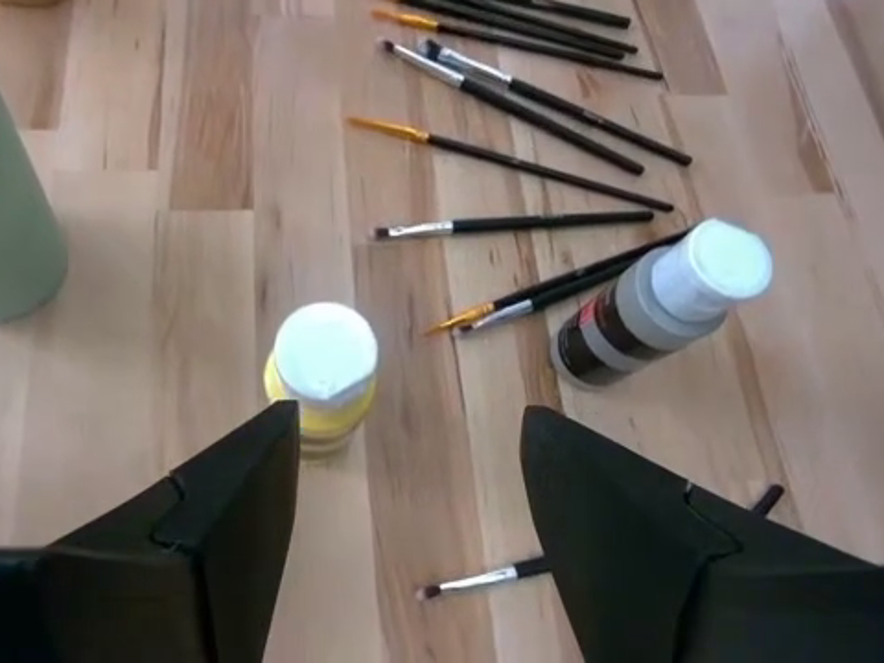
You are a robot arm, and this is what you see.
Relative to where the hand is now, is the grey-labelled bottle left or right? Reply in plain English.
From what I can see, right.

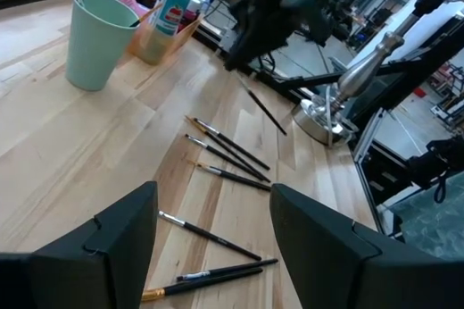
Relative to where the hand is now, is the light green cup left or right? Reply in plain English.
From what I can see, left.

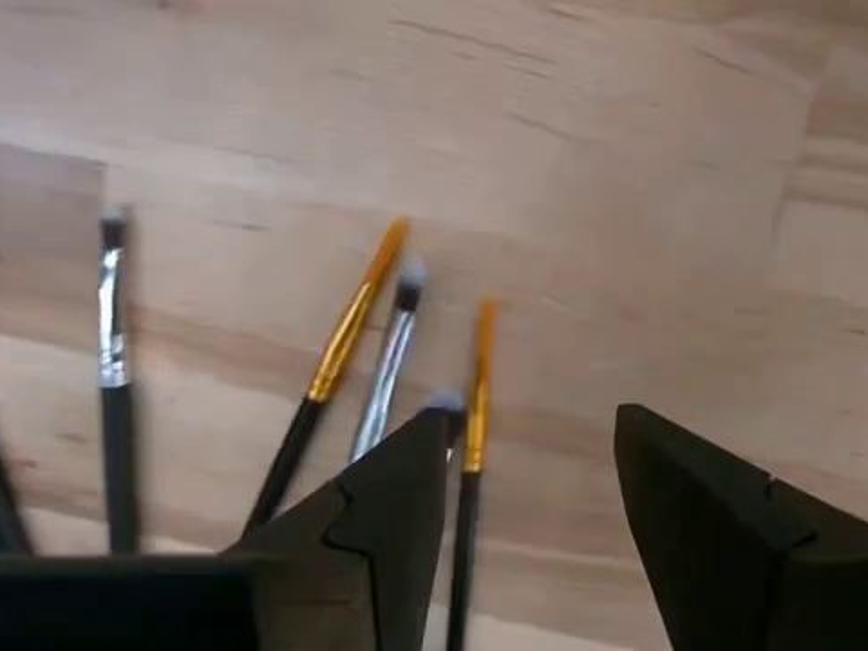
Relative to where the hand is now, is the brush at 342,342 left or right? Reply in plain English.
From what I can see, left.

